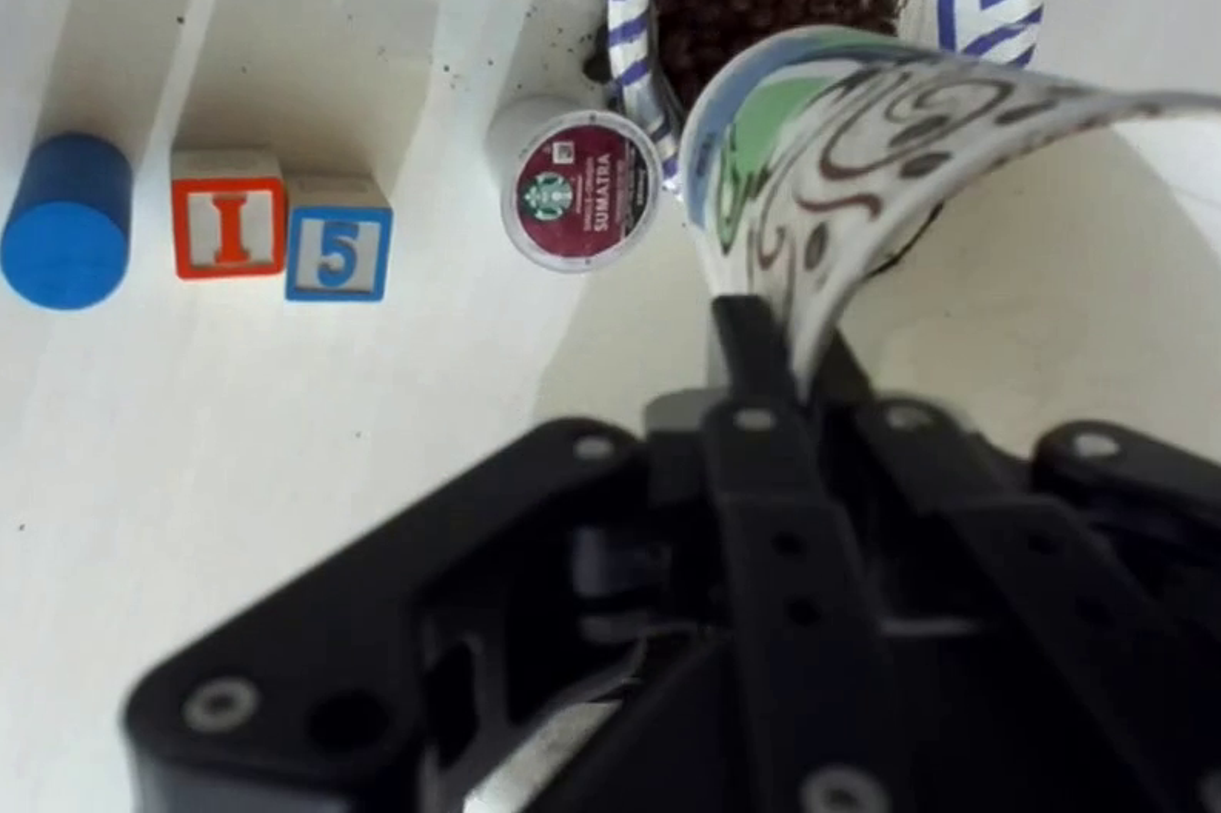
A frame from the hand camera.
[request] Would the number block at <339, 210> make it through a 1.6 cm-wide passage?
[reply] no
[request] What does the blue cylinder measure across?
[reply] Probably around 2.8 cm.
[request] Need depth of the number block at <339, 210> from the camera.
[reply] 32.2 cm.
